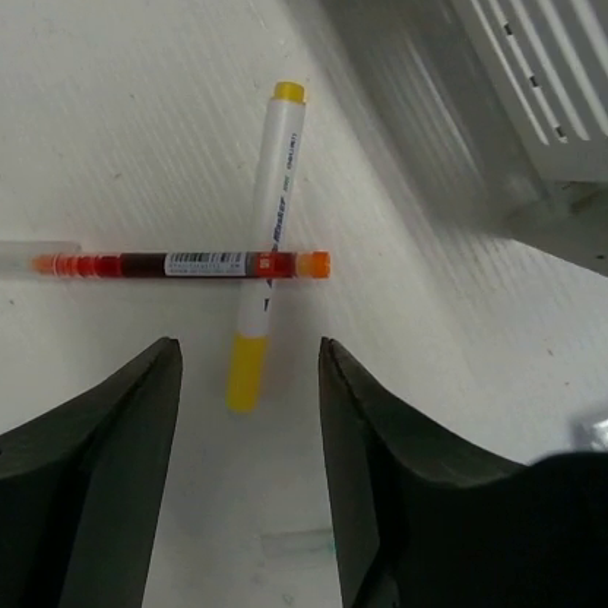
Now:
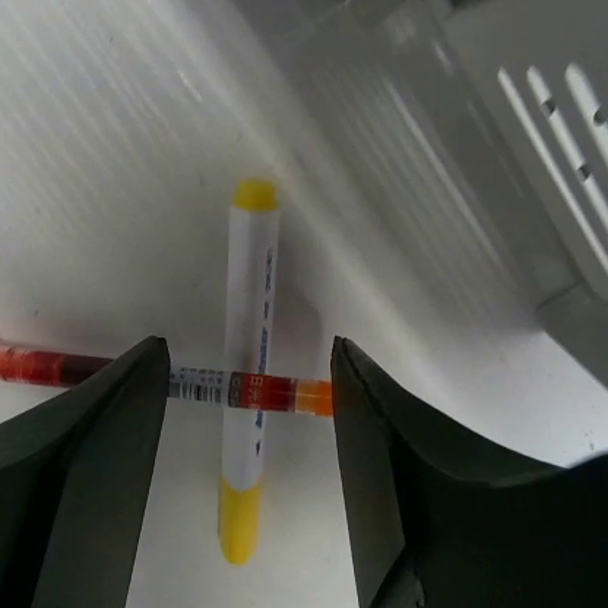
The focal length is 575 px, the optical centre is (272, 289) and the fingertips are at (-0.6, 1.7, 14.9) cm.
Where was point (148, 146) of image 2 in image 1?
[219, 55]
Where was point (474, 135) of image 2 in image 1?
[464, 73]
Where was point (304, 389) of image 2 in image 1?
[303, 259]
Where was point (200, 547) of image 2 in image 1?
[213, 408]
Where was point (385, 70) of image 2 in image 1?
[400, 17]
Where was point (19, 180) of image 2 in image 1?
[123, 72]
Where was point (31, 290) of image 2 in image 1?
[115, 159]
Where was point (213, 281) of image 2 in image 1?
[249, 161]
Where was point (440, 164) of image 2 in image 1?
[437, 93]
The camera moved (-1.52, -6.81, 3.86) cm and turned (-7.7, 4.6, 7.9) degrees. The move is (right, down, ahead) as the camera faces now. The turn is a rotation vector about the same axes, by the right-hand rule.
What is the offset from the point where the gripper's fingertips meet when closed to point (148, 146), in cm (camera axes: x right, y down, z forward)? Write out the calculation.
Same point in image 1: (219, 55)
Lens distortion: small
With the camera's turn undone = (219, 55) rotated by (7.7, -4.6, -7.9) degrees = (127, -31)
Parallax in y = -31 − 146 = -177 px
Pixels from centre = -31 − 289 = -320 px
Depth = (focal length × move down − pixels from centre × move ahead) / parallax = (575 × (-6.81) − (-320) × 3.86) / (-177) = (-3915.75 − (-1235.2)) / (-177) = -2680.55 / (-177) = 15.1 cm
Right of the camera = (x − centre x) × depth / focal length = (148 − 272) × 15.1 / 575 = -3.3 cm
Down from the camera = (y − centre y) × depth / focal length = (146 − 289) × 15.1 / 575 = -3.8 cm
From the fingertips = (right, down, depth) − fingertips = (-3.3, -3.8, 15.1) − (-0.6, 1.7, 14.9) = (-2.7, -5.5, 0.2) cm
Between the fingers? no
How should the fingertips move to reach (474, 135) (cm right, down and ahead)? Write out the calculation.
Same point in image 1: (464, 73)
Lens distortion: small
With the camera's turn undone = (464, 73) rotated by (7.7, -4.6, -7.9) degrees = (387, -37)
Parallax in y = -37 − 135 = -172 px
Pixels from centre = -37 − 289 = -326 px
Depth = (focal length × move down − pixels from centre × move ahead) / parallax = (575 × (-6.81) − (-326) × 3.86) / (-172) = (-3915.75 − (-1258.36)) / (-172) = -2657.39 / (-172) = 15.4 cm
Right of the camera = (x − centre x) × depth / focal length = (474 − 272) × 15.4 / 575 = 5.4 cm
Down from the camera = (y − centre y) × depth / focal length = (135 − 289) × 15.4 / 575 = -4.1 cm
From the fingertips = (right, down, depth) − fingertips = (5.4, -4.1, 15.4) − (-0.6, 1.7, 14.9) = (6.0, -5.8, 0.5) cm
Between the fingers? no
